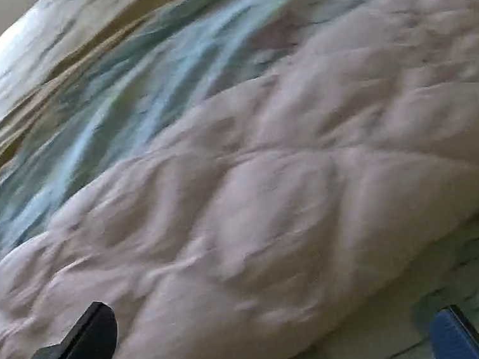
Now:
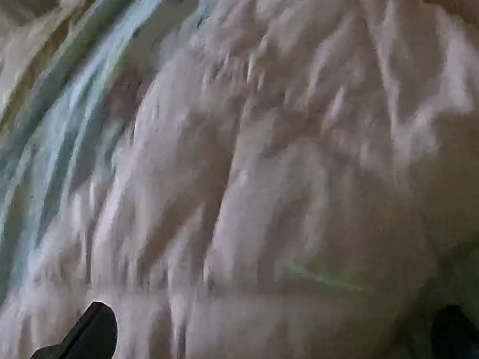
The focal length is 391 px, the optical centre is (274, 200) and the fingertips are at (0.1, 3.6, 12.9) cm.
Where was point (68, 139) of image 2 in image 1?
[214, 53]
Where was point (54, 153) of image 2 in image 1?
[194, 61]
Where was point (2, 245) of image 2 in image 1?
[102, 126]
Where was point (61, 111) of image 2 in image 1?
[196, 33]
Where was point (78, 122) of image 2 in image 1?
[222, 43]
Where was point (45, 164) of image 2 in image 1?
[173, 70]
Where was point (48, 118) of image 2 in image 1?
[180, 35]
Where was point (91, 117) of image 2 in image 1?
[241, 42]
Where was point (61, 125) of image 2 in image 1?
[197, 43]
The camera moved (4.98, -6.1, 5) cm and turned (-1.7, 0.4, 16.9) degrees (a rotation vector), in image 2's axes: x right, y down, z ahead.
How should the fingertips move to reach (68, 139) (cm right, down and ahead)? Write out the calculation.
Same point in image 1: (214, 53)
Lens distortion: too large to triangulate
Depth by eye ≈ 22.3 cm
Right of the camera ≈ -13.2 cm
Down from the camera ≈ -3.9 cm
Offset = (right, down, depth) − fingertips = (-13.2, -3.9, 22.3) − (0.1, 3.6, 12.9) = (-13.3, -7.5, 9.4) cm
Between the fingers? no
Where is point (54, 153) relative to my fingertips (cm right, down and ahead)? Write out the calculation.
Same point in image 1: (194, 61)
Lens distortion: too large to triangulate
Depth by eye ≈ 23.1 cm
Right of the camera ≈ -14.8 cm
Down from the camera ≈ -3.2 cm
Offset = (right, down, depth) − fingertips = (-14.8, -3.2, 23.1) − (0.1, 3.6, 12.9) = (-14.9, -6.8, 10.2) cm
Between the fingers? no
